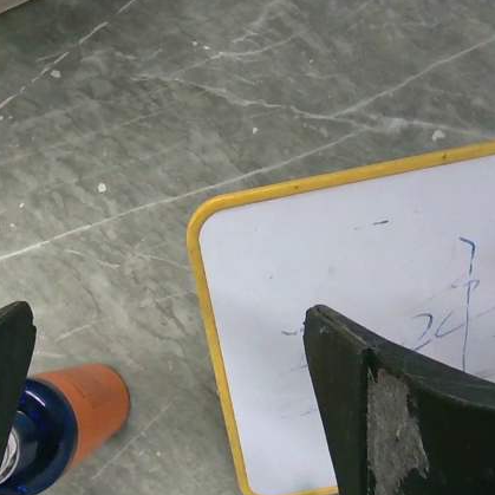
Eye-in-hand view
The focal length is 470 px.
From the end effector fingertips to the whiteboard near (425, 253) it is 15 cm.
